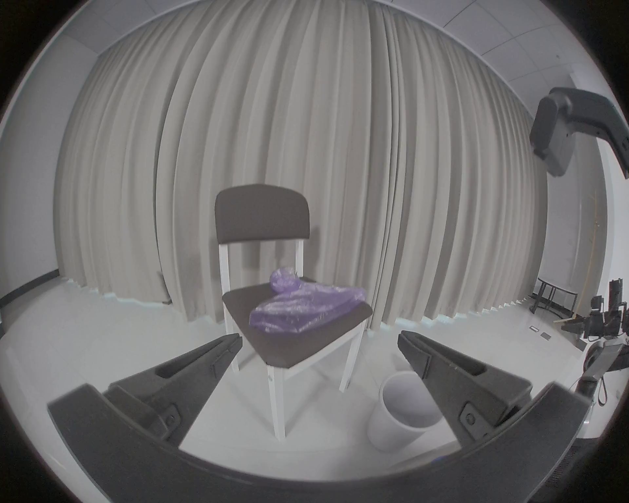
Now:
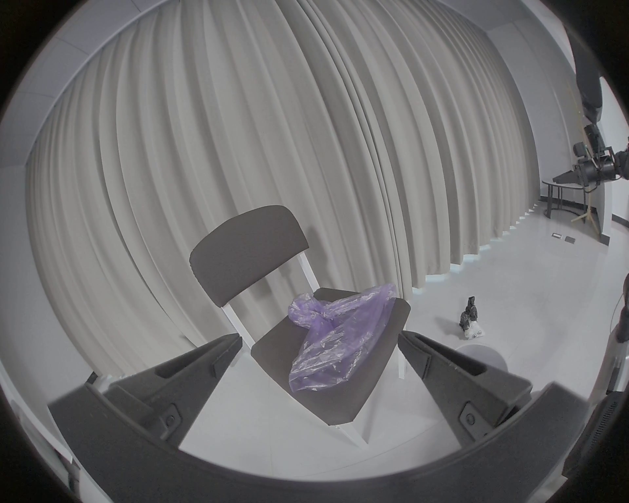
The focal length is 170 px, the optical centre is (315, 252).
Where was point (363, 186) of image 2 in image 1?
[372, 213]
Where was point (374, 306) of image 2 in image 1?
[343, 295]
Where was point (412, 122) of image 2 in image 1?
[434, 180]
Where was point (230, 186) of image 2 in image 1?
[268, 166]
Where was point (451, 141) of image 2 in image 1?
[462, 208]
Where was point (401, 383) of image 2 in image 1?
[338, 396]
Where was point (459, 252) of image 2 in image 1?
[435, 308]
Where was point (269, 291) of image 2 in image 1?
[257, 266]
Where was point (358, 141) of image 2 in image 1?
[383, 177]
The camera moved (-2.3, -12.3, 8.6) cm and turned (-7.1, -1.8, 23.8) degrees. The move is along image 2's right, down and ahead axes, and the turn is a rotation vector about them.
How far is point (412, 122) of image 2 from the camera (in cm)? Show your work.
Match in image 1: (434, 180)
Lens distortion: too large to triangulate
Estimated depth ≈ 74.5 cm
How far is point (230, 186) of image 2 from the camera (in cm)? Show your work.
Match in image 1: (268, 166)
Lens distortion: too large to triangulate
Estimated depth ≈ 71.6 cm
